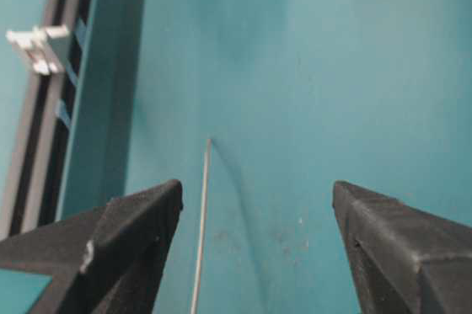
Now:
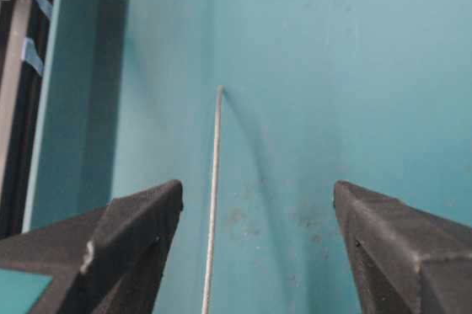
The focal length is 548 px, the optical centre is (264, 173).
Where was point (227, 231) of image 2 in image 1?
[215, 248]
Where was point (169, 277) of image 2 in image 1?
[168, 285]
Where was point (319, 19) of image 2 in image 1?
[288, 83]
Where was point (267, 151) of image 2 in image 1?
[247, 185]
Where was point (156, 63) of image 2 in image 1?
[158, 120]
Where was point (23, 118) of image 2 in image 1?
[54, 159]
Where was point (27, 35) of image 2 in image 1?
[60, 100]
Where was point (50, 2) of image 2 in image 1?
[77, 75]
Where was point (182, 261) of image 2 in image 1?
[178, 272]
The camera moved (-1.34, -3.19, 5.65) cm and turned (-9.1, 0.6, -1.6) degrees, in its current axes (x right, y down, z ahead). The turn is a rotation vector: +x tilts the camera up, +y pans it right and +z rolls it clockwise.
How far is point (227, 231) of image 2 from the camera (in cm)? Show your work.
Same point in image 1: (215, 248)
Lens distortion: small
Corrected for the turn = (215, 248) rotated by (9.1, -0.6, 1.6) degrees = (209, 159)
Parallax in y = 159 − 231 = -72 px
Pixels from centre = 159 − 173 = -14 px
Depth = (focal length × move down − pixels from centre × move ahead) ÷ parallax = (548 × (-3.19) − (-14) × 5.65) ÷ (-72) = (-1748.12 − (-79.1)) ÷ (-72) = -1669.02 ÷ (-72) = 23.2 cm
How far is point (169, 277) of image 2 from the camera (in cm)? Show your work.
Same point in image 1: (168, 285)
Lens distortion: small
Corrected for the turn = (168, 285) rotated by (9.1, -0.6, 1.6) degrees = (162, 194)
Parallax in y = 194 − 277 = -83 px
Pixels from centre = 194 − 173 = 21 px
Depth = (focal length × move down − pixels from centre × move ahead) ÷ parallax = (548 × (-3.19) − 21 × 5.65) ÷ (-83) = (-1748.12 − 118.65) ÷ (-83) = -1866.77 ÷ (-83) = 22.5 cm
